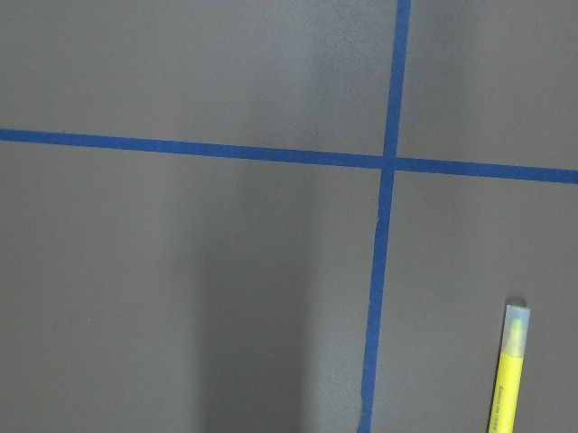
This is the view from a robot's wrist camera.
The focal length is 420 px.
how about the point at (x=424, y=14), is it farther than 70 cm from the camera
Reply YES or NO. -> NO
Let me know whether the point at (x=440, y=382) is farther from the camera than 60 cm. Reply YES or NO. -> NO
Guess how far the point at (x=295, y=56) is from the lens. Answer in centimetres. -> 32.8 cm
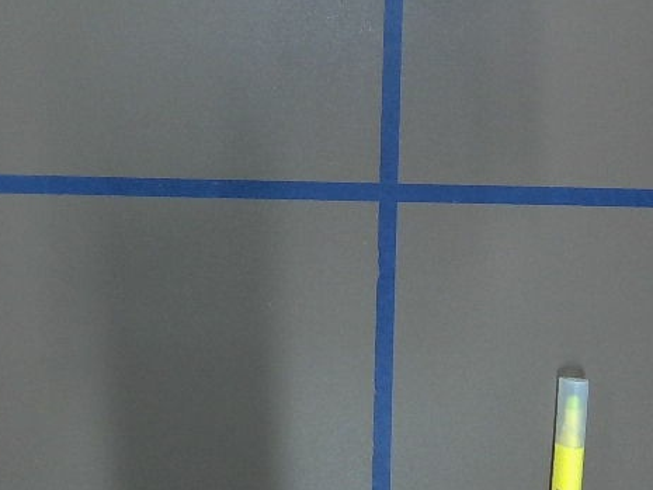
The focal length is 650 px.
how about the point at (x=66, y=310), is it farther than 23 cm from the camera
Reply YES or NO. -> YES
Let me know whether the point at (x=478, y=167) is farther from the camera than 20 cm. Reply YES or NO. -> YES
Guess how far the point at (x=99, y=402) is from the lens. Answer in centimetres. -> 35.7 cm
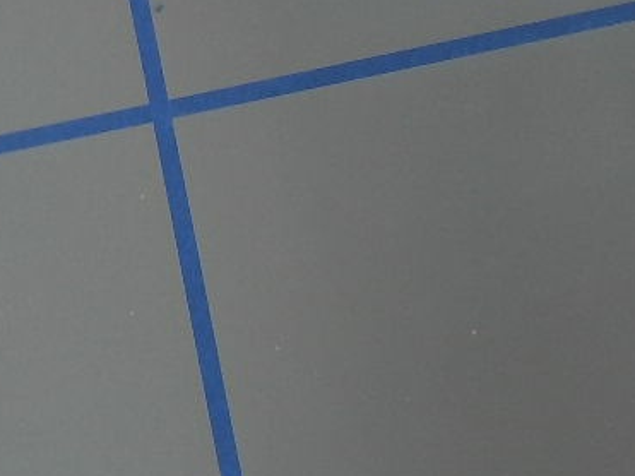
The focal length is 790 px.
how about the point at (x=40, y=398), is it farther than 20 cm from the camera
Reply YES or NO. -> YES
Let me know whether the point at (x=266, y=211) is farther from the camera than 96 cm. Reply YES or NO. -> NO
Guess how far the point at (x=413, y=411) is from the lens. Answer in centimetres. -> 40.4 cm
